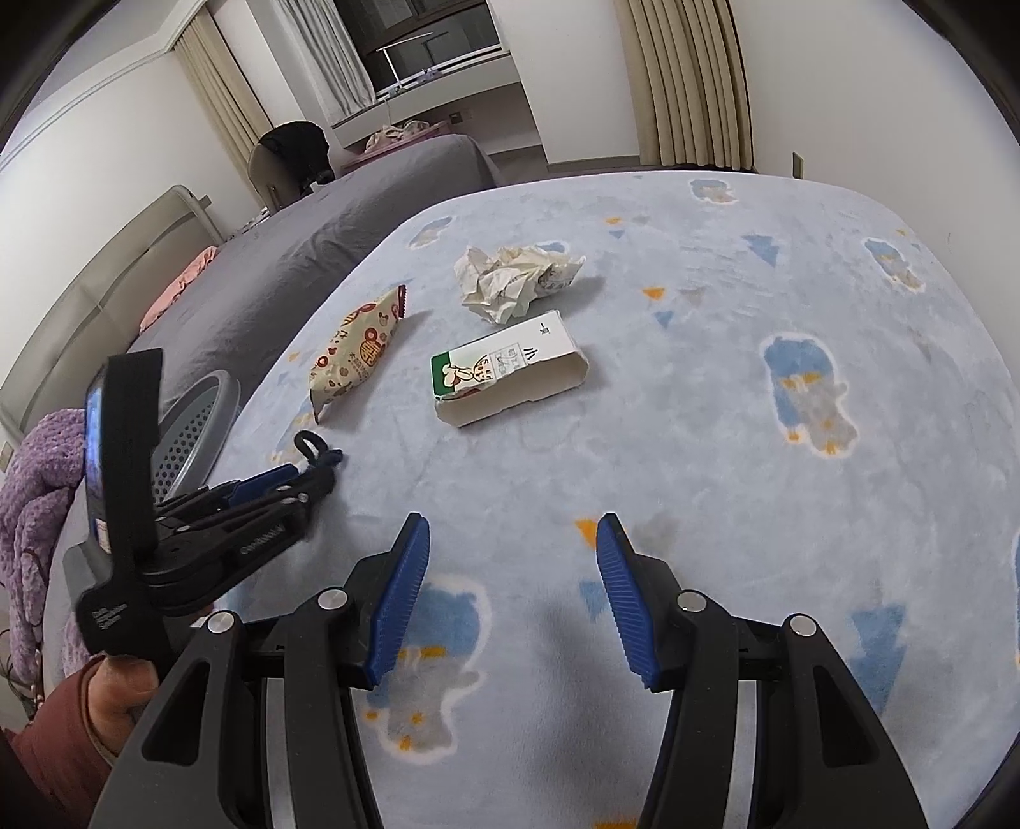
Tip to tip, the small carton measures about 7.8 cm.
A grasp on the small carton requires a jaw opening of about 4.3 cm.
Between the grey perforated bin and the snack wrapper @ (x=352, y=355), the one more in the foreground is the snack wrapper.
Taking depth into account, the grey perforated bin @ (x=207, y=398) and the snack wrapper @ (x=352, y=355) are 33.7 cm apart.
